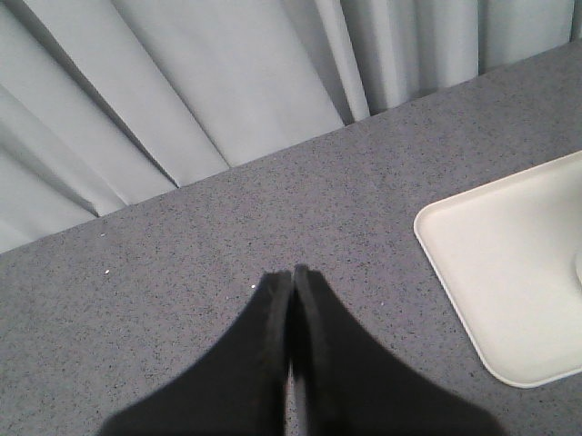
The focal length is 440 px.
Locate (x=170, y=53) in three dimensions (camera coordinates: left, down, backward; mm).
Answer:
(155, -185, -574)

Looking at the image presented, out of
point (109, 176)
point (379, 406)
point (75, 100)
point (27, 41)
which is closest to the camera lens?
point (379, 406)

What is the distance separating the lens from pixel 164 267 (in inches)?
24.03

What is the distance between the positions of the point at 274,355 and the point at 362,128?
61.6 centimetres

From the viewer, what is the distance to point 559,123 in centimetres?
56.4

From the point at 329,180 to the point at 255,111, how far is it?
147 mm

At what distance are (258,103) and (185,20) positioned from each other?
146 millimetres

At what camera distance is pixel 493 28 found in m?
0.653

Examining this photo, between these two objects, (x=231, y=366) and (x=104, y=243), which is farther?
(x=104, y=243)

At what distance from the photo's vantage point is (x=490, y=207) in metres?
0.514

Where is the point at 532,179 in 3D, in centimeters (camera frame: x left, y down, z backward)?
(-27.8, -2.1, -51.9)

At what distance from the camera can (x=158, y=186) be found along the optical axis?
0.697 meters

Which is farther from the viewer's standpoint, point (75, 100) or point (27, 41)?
point (75, 100)

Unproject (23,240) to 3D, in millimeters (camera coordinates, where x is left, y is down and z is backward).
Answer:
(435, 69, -728)

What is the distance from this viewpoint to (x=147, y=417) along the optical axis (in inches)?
2.39

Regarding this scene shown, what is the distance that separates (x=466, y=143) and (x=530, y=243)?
0.170 m

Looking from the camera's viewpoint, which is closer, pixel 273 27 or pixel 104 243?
pixel 273 27

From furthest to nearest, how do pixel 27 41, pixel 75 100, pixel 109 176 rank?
1. pixel 109 176
2. pixel 75 100
3. pixel 27 41

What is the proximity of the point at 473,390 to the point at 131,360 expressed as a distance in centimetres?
37.6

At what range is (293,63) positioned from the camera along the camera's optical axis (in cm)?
59.5

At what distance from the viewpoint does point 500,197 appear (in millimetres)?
518

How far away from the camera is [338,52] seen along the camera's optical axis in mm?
606

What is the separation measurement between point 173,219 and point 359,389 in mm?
627
